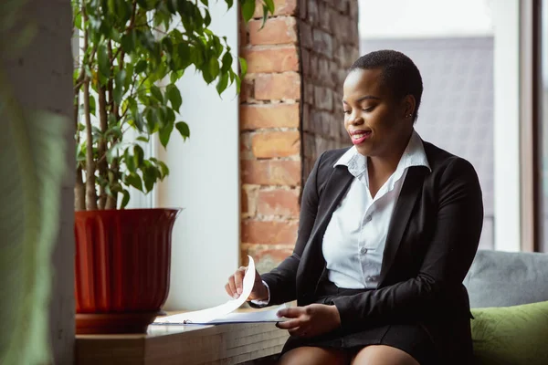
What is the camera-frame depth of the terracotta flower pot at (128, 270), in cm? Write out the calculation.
Opposite edges: (127, 209), (127, 333)
True size across the line of sight ≈ 22.9 cm
Apparent size = 333 − 209 = 124 px
Focal length ≈ 1450 px
Depth = focal length × true size ÷ apparent size = 1450 × 22.9 ÷ 124 = 267.8 cm
